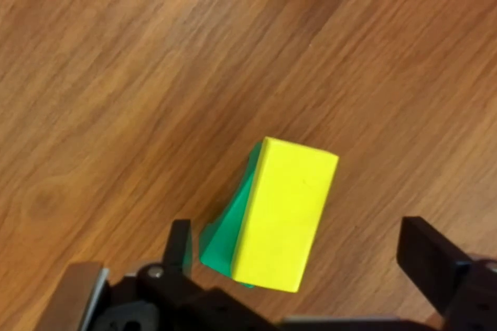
### Not the length, the width: how wide is the yellow block?
3.1 cm

### Report the longest visible dimension of the yellow block.
6.2 cm

### Depth to the green arch, please.
17.5 cm

